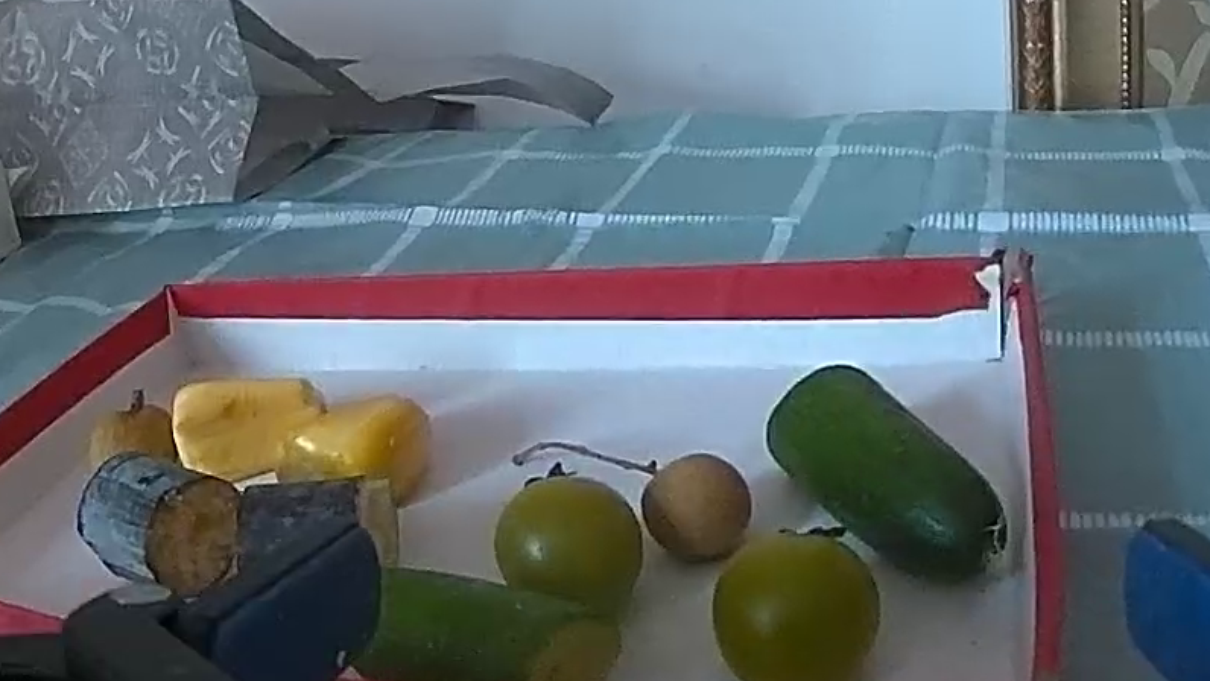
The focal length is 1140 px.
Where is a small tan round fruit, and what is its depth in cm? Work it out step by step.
Location: (696, 505)
Opposite edges: (696, 453), (696, 561)
Apparent size = 561 - 453 = 108 px
Actual size: about 2.7 cm
Depth = focal length * actual size / apparent size = 1140 * 2.7 / 108 = 28.5 cm
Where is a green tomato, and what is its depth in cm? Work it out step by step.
Location: (570, 538)
Opposite edges: (500, 515), (642, 561)
Apparent size = sqrt((642 - 500)^2 + (561 - 515)^2) = 149 px
Actual size: about 3.5 cm
Depth = focal length * actual size / apparent size = 1140 * 3.5 / 149 = 26.8 cm
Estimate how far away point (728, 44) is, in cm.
82.6
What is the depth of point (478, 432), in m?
0.345
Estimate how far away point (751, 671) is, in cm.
22.3
